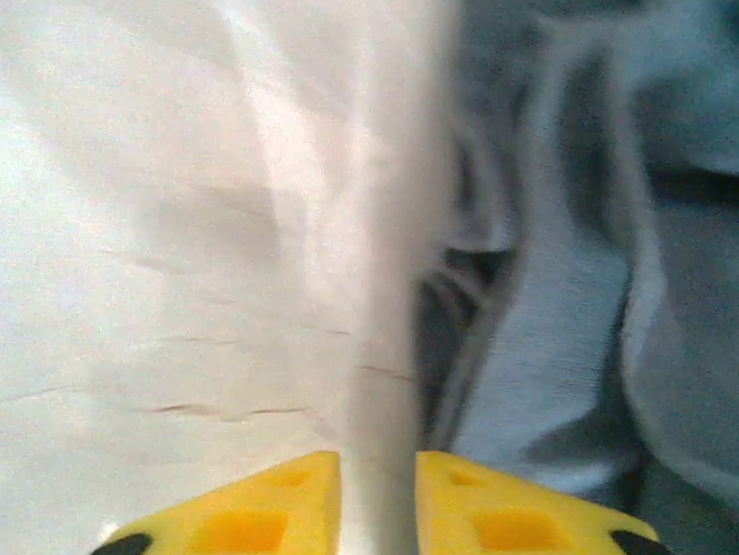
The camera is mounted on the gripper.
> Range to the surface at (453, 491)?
0.073 metres
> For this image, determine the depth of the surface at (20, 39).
0.090 metres
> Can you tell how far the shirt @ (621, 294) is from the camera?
0.089 metres
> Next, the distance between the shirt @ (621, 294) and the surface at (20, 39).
0.113 metres
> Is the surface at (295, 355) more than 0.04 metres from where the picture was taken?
Yes
